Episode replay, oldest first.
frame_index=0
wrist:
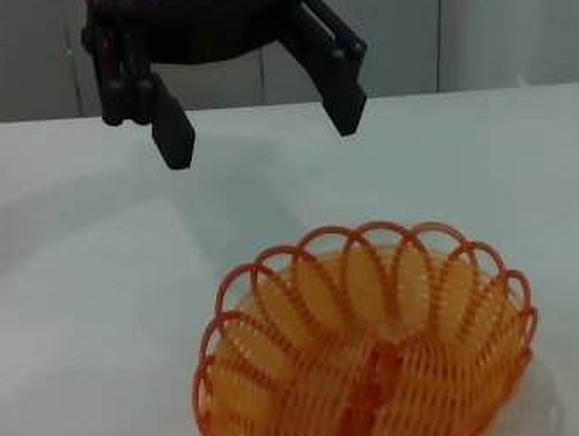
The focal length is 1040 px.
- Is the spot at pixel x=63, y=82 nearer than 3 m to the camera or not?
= Yes.
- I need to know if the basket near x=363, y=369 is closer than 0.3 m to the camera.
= No.
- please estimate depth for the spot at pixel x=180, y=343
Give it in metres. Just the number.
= 0.539
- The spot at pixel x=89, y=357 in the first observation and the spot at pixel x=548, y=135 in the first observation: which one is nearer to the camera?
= spot at pixel x=89, y=357 in the first observation
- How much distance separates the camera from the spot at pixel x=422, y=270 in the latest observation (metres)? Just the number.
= 0.516
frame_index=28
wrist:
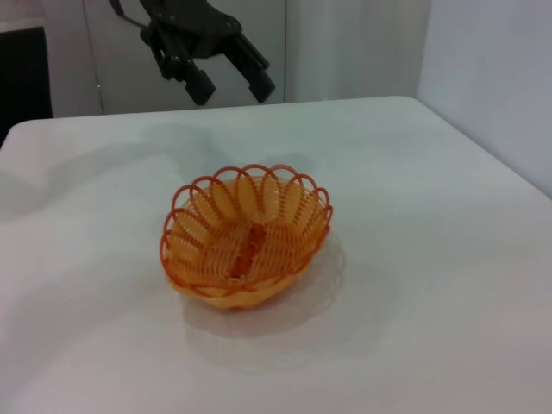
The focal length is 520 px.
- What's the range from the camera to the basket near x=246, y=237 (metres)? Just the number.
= 0.499
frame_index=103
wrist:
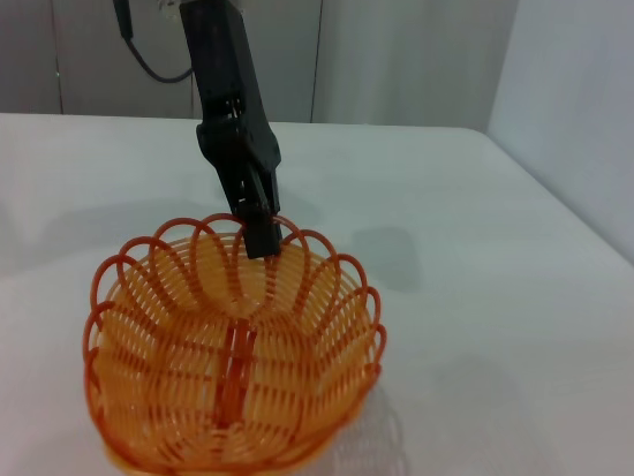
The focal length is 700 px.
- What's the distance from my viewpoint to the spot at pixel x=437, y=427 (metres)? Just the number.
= 0.415
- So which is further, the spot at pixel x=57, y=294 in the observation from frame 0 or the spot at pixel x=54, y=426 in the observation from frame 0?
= spot at pixel x=57, y=294 in the observation from frame 0
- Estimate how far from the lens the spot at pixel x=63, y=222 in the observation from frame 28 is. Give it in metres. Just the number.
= 0.534
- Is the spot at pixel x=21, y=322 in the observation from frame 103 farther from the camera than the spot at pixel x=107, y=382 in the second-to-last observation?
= Yes.
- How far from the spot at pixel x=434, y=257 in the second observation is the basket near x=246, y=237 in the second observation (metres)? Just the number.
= 0.178
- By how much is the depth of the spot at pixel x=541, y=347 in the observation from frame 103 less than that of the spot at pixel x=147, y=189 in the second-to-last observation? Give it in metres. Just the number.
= 0.099
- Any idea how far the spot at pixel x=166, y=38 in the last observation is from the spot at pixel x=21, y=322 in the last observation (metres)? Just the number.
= 1.061
